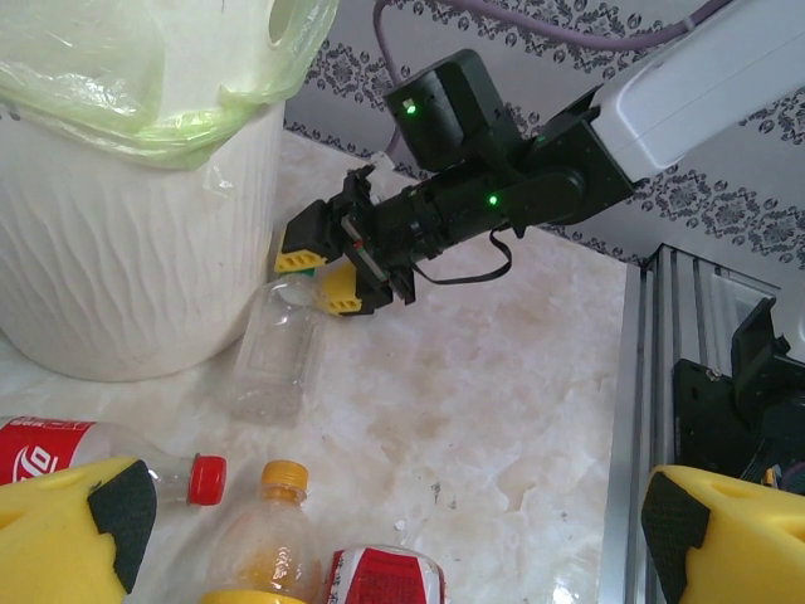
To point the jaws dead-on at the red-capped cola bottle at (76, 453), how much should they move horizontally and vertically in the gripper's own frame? 18.5 centimeters left / 12.8 centimeters down
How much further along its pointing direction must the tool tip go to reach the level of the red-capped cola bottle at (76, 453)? 14.5 centimeters
